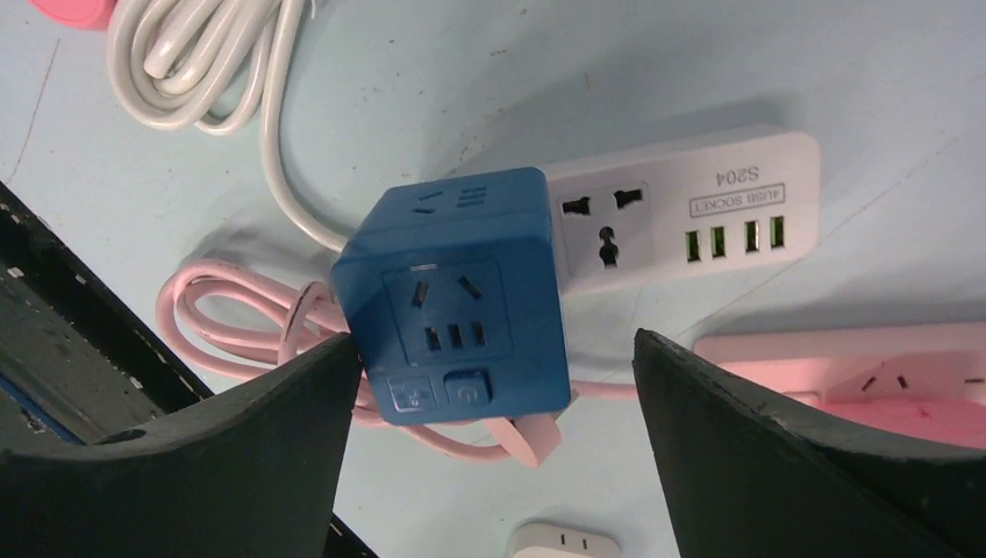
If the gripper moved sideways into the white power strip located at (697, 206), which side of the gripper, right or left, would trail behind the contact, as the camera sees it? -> left
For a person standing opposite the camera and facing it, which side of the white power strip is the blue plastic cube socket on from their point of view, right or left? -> right
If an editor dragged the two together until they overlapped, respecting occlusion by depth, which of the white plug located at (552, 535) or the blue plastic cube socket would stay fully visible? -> the blue plastic cube socket
